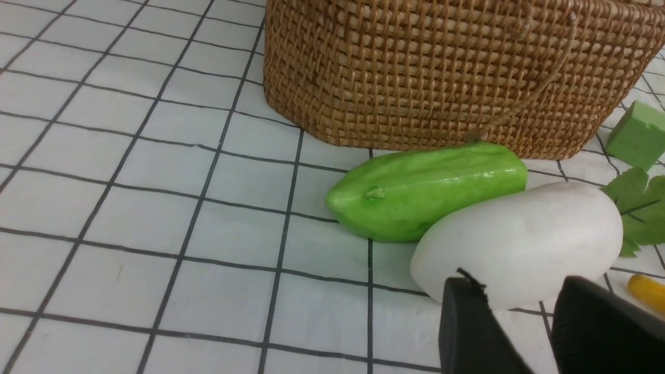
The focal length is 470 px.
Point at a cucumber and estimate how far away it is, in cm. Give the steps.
Pixel: (407, 187)
Edges: (327, 207), (526, 182)
Size in pixels = √((526 - 327)² + (207 - 182)²) = 201 px
Actual size ≈ 11.0 cm
Depth = focal length · actual size / size in pixels = 470 · 11.0 / 201 = 25.7 cm
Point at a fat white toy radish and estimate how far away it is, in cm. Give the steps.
Pixel: (539, 235)
Edges: (415, 279), (621, 219)
Size in pixels = √((621 - 415)² + (279 - 219)²) = 215 px
Actual size ≈ 10.2 cm
Depth = focal length · actual size / size in pixels = 470 · 10.2 / 215 = 22.3 cm
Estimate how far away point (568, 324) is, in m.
0.111
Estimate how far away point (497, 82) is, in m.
0.281
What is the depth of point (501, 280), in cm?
20.7
